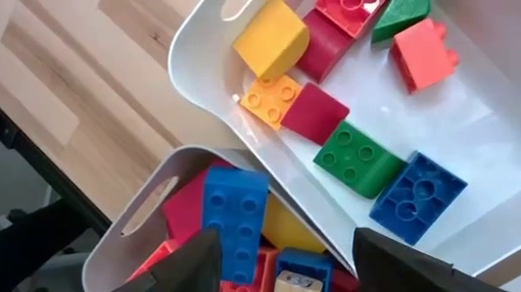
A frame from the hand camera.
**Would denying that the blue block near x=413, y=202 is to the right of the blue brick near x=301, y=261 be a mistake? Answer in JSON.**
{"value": "yes"}

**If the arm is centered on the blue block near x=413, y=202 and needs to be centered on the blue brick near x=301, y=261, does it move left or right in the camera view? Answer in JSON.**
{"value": "left"}

